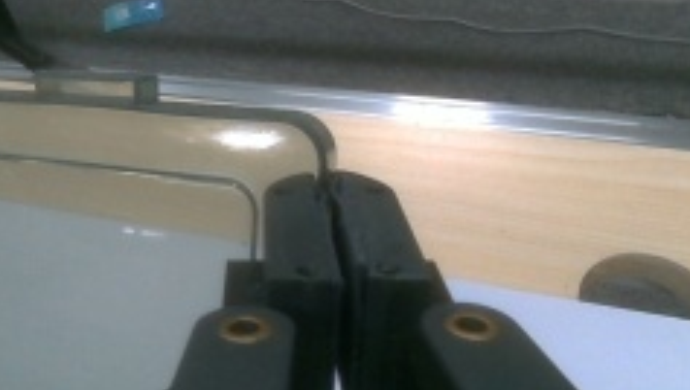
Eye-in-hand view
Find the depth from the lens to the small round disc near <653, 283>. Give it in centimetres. 25.4 centimetres.
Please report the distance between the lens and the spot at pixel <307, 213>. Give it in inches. 3.7 inches.
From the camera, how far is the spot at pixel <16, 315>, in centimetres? 16.9 centimetres.
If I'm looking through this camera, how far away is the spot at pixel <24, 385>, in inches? 6.5 inches.
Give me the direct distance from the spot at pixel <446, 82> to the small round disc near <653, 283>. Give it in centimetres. 100.4 centimetres.
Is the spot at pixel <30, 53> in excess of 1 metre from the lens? Yep.
